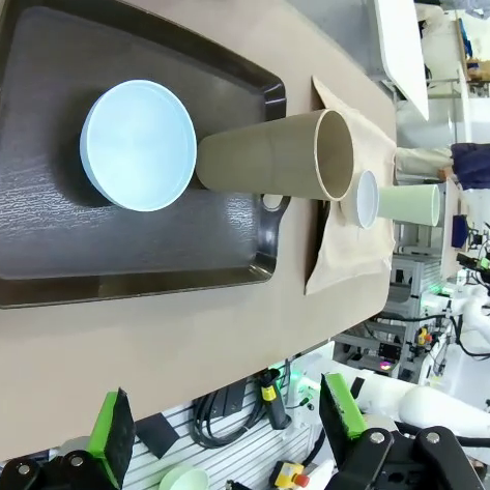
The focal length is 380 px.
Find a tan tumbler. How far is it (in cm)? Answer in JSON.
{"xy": [298, 154], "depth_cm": 33.4}
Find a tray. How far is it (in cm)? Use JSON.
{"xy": [50, 242], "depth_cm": 32.5}
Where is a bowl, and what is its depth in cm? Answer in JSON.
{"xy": [137, 134], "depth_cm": 34.4}
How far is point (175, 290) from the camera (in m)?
0.444
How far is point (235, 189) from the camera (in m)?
0.438
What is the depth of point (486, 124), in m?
2.353
